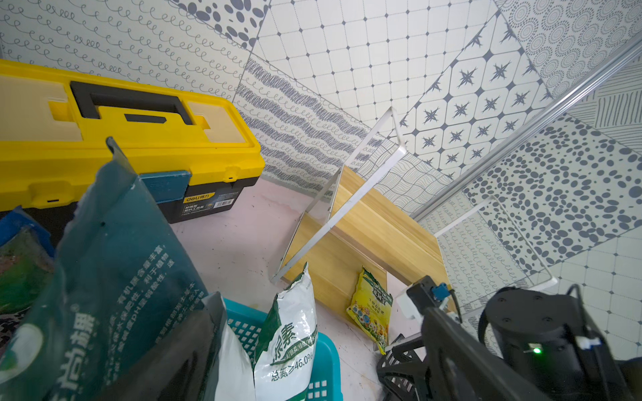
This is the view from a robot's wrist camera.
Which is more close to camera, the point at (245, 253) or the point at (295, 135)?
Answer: point at (245, 253)
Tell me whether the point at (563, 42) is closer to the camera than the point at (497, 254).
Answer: Yes.
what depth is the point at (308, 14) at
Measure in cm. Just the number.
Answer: 43.8
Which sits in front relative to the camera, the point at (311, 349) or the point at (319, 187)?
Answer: point at (311, 349)
